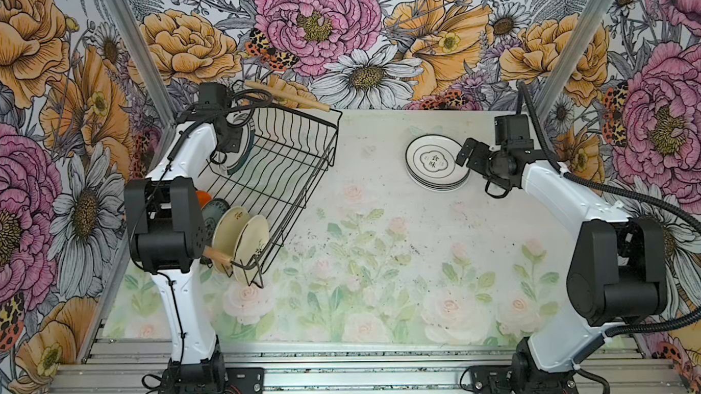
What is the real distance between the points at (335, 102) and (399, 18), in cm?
34.5
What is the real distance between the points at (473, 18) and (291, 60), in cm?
51.1
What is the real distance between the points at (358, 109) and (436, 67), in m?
0.282
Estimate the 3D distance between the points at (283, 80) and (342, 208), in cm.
43.8
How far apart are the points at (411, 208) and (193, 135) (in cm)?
60.0
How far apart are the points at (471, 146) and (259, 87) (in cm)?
55.7
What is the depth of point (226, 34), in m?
1.062
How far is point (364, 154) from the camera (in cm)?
113.8
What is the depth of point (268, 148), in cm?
111.9
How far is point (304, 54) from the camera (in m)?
1.110
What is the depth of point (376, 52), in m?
1.106
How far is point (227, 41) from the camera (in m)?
1.076
